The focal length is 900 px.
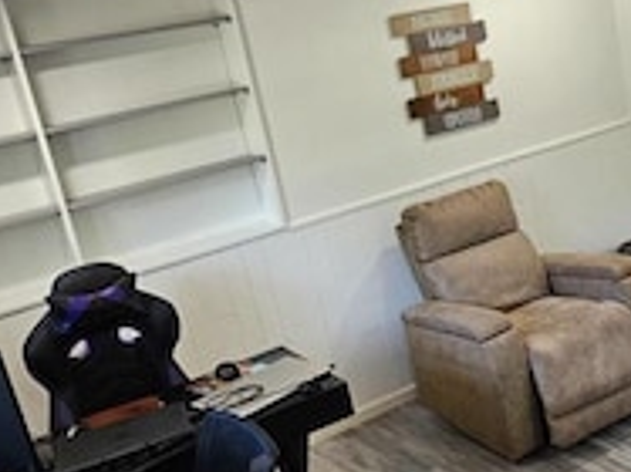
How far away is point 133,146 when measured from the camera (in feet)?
13.2

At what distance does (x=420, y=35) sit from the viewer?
4.32m

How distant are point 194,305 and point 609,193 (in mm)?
2422

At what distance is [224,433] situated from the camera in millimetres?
2414

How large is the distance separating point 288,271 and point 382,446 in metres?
0.89

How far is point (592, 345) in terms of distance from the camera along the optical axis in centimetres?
345

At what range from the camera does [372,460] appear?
3.87 m

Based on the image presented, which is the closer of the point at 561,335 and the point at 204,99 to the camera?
the point at 561,335

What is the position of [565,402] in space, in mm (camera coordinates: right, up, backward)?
(988, -654, -3403)

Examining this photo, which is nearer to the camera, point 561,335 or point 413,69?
point 561,335

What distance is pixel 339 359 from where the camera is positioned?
428 centimetres

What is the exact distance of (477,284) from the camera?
12.9ft

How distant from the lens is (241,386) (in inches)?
119

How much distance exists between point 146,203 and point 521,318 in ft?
5.58

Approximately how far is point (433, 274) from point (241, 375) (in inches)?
47.6

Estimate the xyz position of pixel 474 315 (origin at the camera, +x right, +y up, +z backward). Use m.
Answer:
(0.66, -0.32, -3.61)

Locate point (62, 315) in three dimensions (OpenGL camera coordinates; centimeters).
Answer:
(-83, -27, -327)

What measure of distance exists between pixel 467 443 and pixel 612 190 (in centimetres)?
192

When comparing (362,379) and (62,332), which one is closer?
(62,332)

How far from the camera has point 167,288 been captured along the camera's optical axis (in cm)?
397

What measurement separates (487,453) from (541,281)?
34.3 inches
